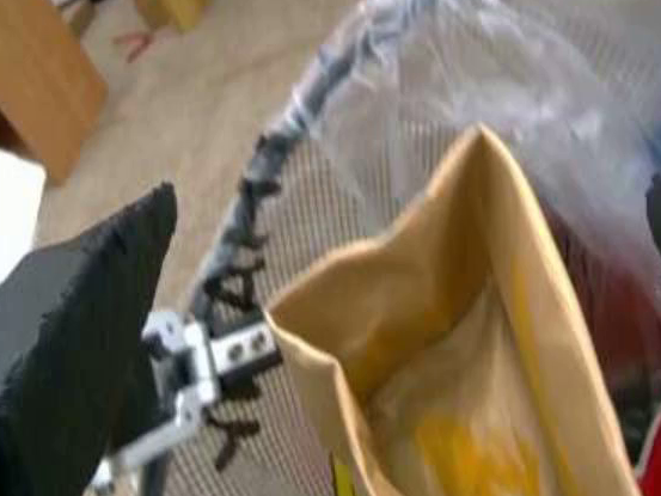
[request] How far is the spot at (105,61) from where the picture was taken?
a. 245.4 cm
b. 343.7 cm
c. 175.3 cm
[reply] c. 175.3 cm
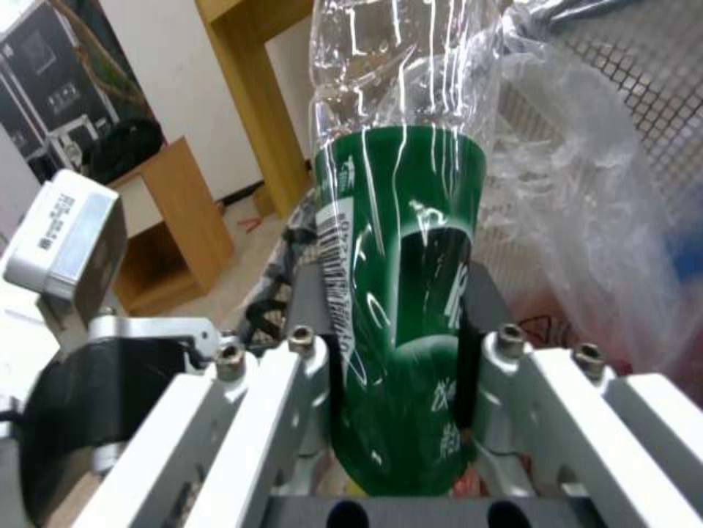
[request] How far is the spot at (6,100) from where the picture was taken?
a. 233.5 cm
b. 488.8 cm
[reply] a. 233.5 cm
